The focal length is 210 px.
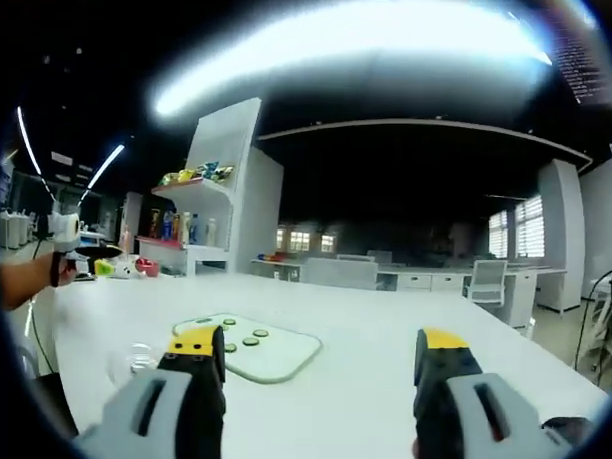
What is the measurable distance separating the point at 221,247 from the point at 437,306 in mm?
1234

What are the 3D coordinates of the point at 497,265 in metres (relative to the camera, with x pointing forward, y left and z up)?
(1.558, -2.056, -0.394)

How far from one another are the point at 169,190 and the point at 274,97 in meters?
1.971

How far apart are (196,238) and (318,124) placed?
2.172 meters

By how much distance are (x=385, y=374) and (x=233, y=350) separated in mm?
256

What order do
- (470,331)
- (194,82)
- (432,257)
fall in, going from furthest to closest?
(432,257) > (194,82) > (470,331)

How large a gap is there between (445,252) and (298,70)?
154.18 inches

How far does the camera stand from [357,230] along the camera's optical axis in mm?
4084

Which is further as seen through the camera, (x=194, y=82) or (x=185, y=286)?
(x=194, y=82)

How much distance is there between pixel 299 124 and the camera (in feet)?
9.715

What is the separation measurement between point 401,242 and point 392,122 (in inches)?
89.94

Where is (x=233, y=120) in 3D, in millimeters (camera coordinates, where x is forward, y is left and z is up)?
(1461, 591, 863)

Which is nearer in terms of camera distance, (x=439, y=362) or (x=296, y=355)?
(x=439, y=362)

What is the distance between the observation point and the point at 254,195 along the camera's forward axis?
3353 millimetres

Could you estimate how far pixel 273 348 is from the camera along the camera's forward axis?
347mm

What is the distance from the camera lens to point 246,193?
3.181 meters

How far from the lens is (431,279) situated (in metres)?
2.012

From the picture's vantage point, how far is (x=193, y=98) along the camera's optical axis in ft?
7.395

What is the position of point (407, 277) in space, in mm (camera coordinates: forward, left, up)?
(2131, -1126, -538)

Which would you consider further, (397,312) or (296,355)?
(397,312)

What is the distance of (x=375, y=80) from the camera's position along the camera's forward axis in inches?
75.40

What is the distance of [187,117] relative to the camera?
264.4cm

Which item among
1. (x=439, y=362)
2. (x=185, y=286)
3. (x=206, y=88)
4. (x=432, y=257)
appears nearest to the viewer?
(x=439, y=362)
